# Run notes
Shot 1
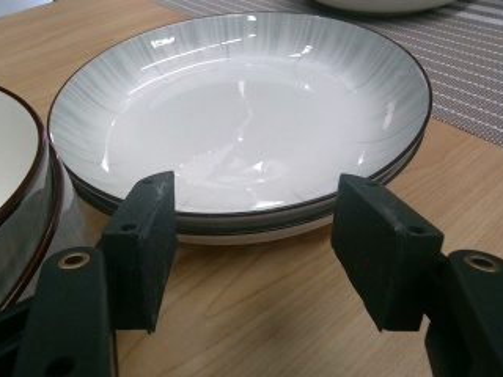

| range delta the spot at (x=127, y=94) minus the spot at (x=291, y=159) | 3.2 cm |
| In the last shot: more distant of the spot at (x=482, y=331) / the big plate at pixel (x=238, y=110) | the big plate at pixel (x=238, y=110) |
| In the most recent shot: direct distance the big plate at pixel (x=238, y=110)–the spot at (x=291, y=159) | 5.3 cm |
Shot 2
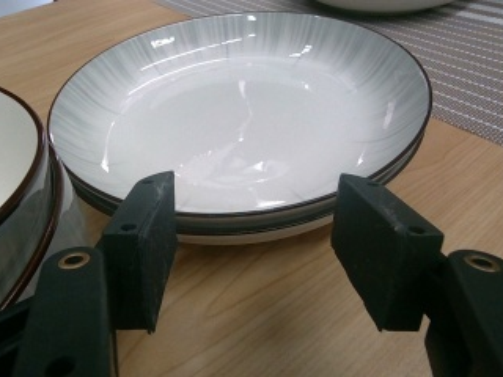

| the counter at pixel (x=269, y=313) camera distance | 12.6 cm |
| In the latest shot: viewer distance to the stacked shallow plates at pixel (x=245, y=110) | 20.2 cm |
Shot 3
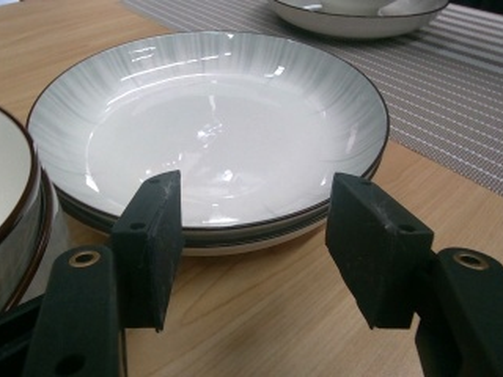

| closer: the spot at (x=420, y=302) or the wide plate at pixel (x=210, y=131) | the spot at (x=420, y=302) |
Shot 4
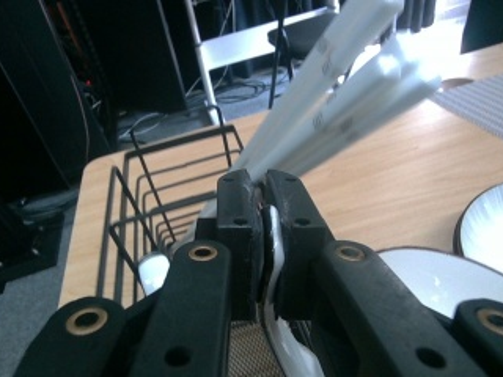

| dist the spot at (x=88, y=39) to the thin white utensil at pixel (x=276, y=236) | 201.3 cm |
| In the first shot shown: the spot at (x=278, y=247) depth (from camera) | 14.6 cm |
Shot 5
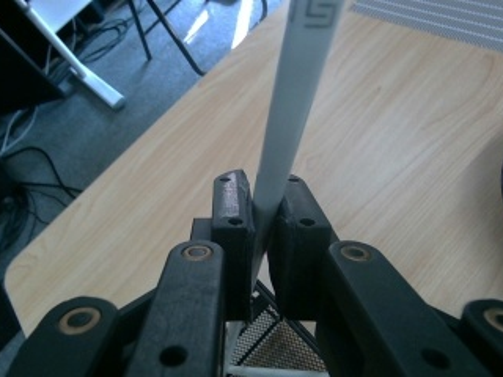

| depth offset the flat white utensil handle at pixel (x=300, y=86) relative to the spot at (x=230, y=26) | -141.5 cm |
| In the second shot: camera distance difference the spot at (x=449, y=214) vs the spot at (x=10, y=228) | 9.1 cm |
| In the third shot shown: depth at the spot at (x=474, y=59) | 31.7 cm |
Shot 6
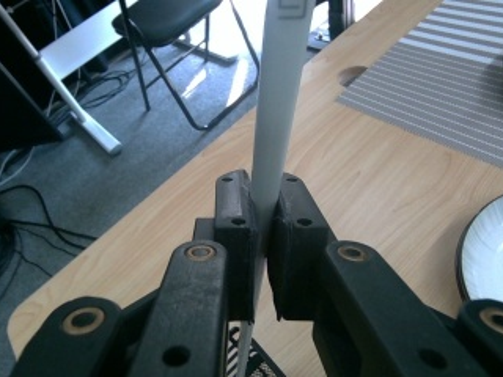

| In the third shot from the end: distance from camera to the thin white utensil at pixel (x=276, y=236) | 8.5 cm |
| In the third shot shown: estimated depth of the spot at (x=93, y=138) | 18.5 cm |
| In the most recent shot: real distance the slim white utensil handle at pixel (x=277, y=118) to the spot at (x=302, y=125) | 40.4 cm |
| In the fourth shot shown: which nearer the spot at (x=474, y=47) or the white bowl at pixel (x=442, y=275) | the white bowl at pixel (x=442, y=275) |
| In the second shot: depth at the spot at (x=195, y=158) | 17.2 cm |
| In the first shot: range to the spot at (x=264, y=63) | 22.9 cm |
